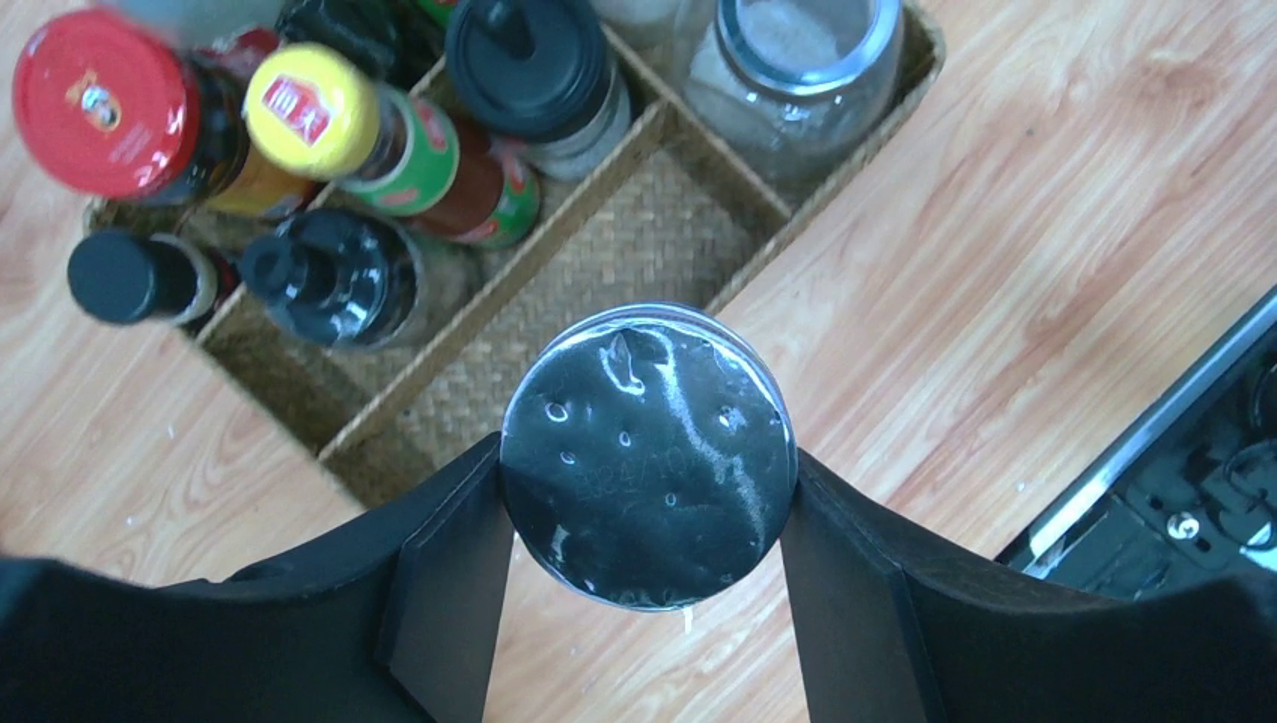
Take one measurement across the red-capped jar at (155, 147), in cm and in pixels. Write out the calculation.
Physical span ≈ 5.7 cm
Edges: (129, 200), (200, 60)
Span in the image = √((200 - 129)² + (200 - 60)²) = 157 px
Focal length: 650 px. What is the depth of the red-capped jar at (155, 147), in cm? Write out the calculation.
Depth = focal length × physical span / span in the image = 650 × 5.7 / 157 = 23.6 cm
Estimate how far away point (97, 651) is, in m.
0.041
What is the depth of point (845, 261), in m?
0.354
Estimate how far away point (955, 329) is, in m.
0.354
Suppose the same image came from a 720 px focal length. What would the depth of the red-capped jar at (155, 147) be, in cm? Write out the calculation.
Depth = focal length × physical span / span in the image = 720 × 5.7 / 157 = 26.1 cm
